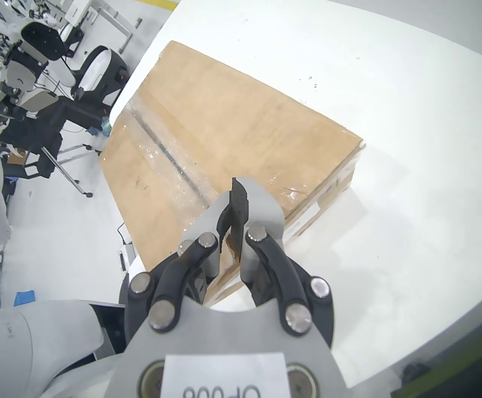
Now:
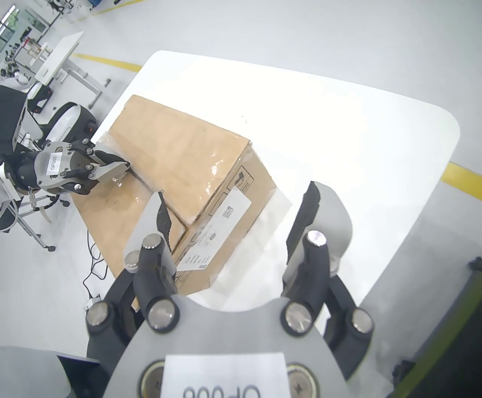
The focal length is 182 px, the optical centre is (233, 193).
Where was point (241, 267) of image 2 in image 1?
hidden
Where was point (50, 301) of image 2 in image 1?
[88, 241]
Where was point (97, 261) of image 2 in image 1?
hidden
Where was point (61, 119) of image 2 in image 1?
[92, 65]
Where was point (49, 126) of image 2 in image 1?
[81, 73]
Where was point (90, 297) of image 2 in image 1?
[124, 243]
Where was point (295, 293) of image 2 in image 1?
on the gripper
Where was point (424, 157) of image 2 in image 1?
out of view
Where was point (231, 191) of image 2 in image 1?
[309, 207]
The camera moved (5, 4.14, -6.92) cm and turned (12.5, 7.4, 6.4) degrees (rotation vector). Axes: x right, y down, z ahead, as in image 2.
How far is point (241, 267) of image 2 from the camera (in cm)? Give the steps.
In image 1: hidden, so can't triangulate
Depth by eye ≈ 32.9 cm
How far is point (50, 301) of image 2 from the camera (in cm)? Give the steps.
In image 1: (88, 241)
Lens distortion: too large to triangulate
Depth by eye ≈ 142.2 cm
